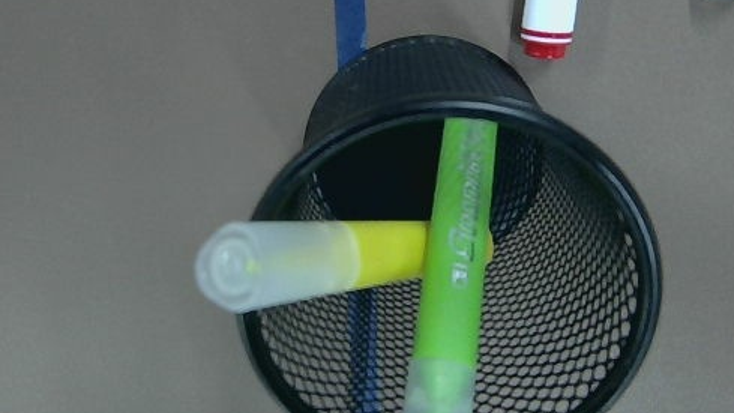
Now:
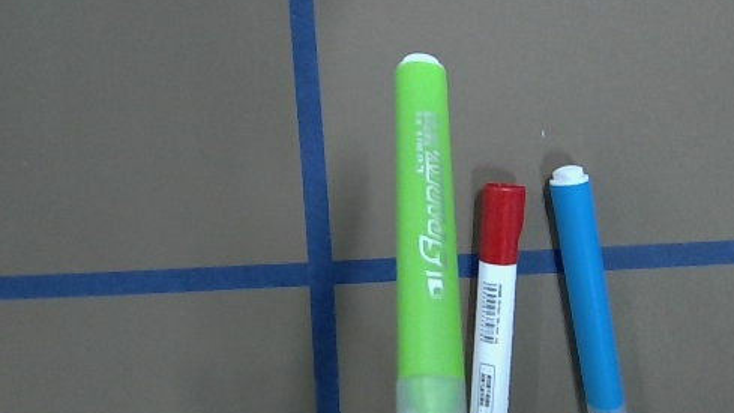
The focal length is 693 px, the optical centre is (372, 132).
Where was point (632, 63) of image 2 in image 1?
out of view
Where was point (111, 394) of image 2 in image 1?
out of view
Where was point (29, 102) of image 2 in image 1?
out of view
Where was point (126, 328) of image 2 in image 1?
out of view
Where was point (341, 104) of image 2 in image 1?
out of view
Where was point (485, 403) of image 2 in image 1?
out of view
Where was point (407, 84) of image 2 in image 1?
out of view
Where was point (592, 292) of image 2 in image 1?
out of view
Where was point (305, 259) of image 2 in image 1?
out of view
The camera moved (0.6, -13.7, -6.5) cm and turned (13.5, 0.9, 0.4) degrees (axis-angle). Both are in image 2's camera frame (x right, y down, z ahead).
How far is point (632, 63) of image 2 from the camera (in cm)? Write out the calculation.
Match in image 1: out of view, so can't triangulate
Depth ≈ 28.1 cm
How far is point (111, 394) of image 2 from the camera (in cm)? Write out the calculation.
Match in image 1: out of view, so can't triangulate
Depth ≈ 29.2 cm
